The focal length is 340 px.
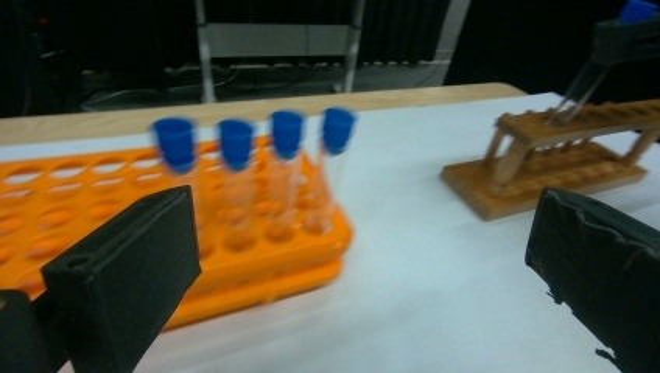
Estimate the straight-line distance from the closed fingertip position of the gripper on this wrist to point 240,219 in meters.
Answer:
0.081

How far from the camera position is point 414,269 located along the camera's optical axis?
0.246 metres

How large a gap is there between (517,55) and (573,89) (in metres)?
1.158

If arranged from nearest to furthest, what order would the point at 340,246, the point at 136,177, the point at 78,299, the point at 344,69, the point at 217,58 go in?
the point at 78,299 < the point at 340,246 < the point at 136,177 < the point at 344,69 < the point at 217,58

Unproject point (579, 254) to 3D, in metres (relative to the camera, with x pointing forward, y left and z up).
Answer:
(0.070, -0.052, -0.014)

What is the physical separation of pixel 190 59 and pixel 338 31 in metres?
0.907

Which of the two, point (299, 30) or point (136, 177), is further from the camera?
point (299, 30)

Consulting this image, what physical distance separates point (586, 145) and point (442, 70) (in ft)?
7.732

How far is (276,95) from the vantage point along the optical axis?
1885 mm

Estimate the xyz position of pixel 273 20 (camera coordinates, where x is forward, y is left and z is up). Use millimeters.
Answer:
(1899, 322, 939)

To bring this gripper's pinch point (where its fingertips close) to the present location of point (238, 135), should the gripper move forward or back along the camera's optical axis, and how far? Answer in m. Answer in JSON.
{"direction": "forward", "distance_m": 0.026}

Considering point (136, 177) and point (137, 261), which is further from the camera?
point (136, 177)

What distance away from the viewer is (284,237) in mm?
190

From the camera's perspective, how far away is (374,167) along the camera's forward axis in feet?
1.126

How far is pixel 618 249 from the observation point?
0.062 m

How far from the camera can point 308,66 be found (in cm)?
226.5

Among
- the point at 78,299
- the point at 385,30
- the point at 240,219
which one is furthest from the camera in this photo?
the point at 385,30

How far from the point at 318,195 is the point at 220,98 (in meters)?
1.755

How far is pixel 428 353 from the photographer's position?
19.8 centimetres

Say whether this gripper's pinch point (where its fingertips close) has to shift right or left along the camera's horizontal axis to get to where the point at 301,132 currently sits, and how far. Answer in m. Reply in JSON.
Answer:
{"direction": "left", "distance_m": 0.023}

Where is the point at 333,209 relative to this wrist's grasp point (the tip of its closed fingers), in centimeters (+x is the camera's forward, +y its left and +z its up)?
(10.1, 0.7, -0.6)

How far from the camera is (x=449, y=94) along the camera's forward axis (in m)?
0.579

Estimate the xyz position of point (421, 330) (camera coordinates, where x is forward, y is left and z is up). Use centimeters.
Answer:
(20.9, -5.6, -8.9)

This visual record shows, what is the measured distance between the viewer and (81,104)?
157.6cm

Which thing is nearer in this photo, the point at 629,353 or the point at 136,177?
the point at 629,353

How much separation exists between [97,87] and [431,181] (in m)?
1.973

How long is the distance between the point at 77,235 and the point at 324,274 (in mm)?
136
